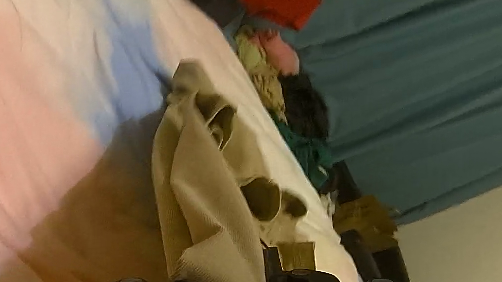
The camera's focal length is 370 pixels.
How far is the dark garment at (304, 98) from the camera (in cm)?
163.4
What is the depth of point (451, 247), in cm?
187.5
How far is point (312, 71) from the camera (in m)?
1.700
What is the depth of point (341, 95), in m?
1.764
